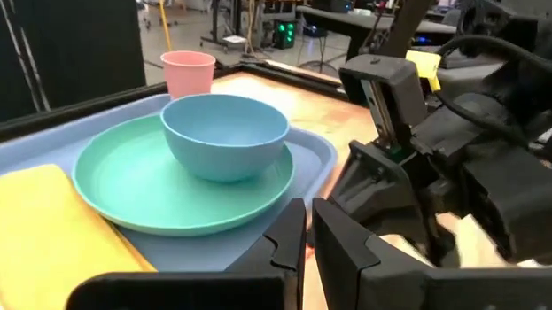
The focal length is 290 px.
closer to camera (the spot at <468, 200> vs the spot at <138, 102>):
the spot at <468, 200>
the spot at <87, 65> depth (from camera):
224.0 cm
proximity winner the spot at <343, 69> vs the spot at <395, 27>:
the spot at <343, 69>
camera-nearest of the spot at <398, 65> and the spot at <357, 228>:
the spot at <357, 228>
